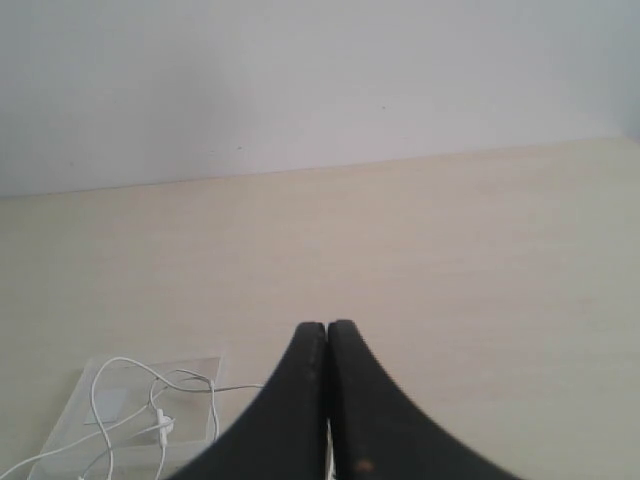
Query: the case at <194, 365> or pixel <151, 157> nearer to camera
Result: case at <194, 365>
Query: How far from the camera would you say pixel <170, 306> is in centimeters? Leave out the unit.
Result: 46.7
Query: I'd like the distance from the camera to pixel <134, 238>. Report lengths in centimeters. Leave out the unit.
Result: 59.2
